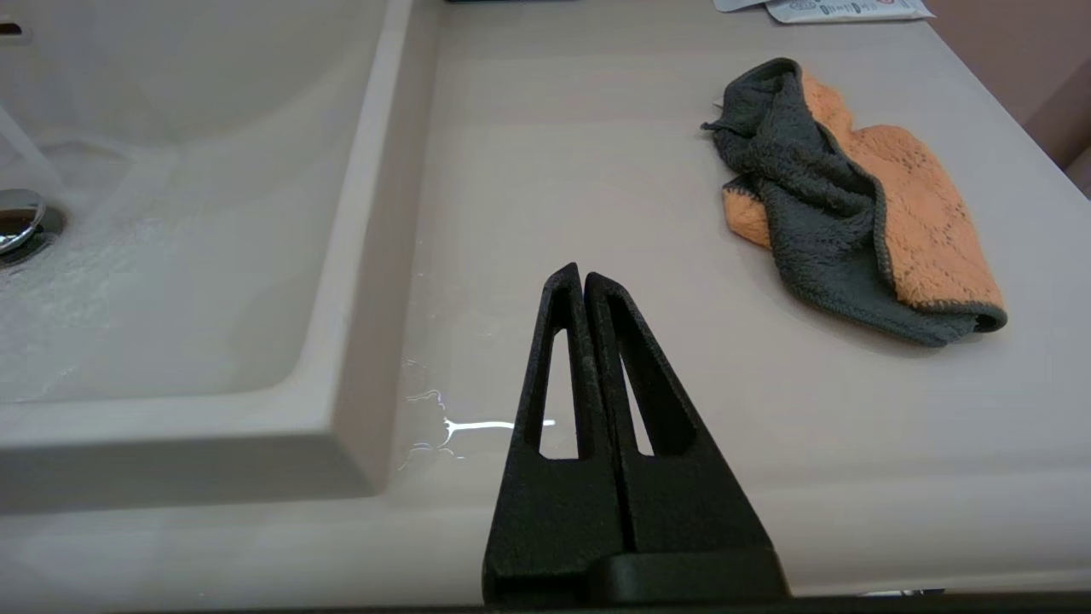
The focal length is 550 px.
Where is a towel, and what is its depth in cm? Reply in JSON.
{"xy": [842, 199], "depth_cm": 27.0}
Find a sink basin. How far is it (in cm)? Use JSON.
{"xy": [202, 314], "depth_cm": 30.4}
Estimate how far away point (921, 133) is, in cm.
33.1
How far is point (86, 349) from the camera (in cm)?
30.9
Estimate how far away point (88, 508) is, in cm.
22.3
